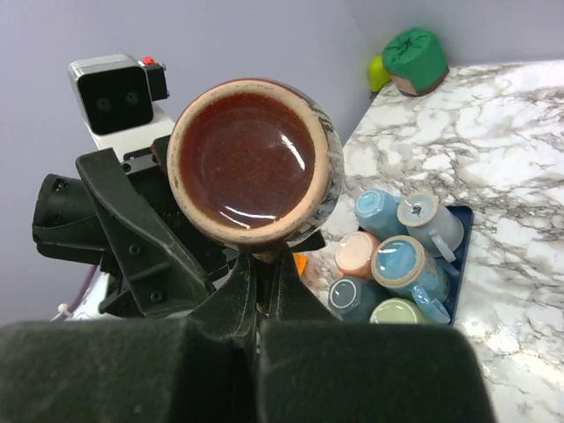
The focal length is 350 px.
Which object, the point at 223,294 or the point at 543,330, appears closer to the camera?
the point at 223,294

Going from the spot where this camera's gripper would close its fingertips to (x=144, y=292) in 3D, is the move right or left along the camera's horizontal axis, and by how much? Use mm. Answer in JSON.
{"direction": "left", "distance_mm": 70}

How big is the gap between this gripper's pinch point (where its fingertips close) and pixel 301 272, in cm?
57.9

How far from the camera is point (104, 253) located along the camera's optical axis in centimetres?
27.7

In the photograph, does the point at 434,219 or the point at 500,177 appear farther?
the point at 500,177

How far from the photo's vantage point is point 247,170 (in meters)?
0.10

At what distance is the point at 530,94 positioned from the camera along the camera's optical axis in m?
0.63

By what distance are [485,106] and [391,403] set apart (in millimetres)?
791

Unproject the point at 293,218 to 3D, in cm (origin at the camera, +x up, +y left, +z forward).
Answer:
(-0.1, -0.2, 9.0)

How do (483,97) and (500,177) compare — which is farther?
(483,97)

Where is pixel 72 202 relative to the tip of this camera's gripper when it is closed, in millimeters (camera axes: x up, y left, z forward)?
(28, 151, 106)

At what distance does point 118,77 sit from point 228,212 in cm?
16.7

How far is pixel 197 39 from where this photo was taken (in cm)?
65.8

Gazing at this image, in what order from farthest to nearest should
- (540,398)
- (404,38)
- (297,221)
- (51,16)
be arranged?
(404,38)
(51,16)
(540,398)
(297,221)

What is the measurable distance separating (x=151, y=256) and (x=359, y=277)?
0.44 meters

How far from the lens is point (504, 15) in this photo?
62.0cm

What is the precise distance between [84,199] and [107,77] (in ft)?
0.32

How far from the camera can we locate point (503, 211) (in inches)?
21.98

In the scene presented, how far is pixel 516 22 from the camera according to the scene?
61.7 cm

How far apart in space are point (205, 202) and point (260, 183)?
0.02m

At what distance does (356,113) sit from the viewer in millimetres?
941

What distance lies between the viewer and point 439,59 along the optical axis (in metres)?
0.75

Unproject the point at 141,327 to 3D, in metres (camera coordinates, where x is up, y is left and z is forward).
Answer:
(-0.011, 0.014, 0.034)

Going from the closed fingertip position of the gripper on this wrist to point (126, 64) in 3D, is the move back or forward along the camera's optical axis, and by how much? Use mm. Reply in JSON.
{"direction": "forward", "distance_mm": 67}

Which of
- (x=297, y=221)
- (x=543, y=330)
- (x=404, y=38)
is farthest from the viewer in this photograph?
(x=404, y=38)

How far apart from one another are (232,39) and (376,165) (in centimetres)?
40.9

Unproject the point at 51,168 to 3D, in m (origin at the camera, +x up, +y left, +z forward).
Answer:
(0.077, 0.399, 0.587)
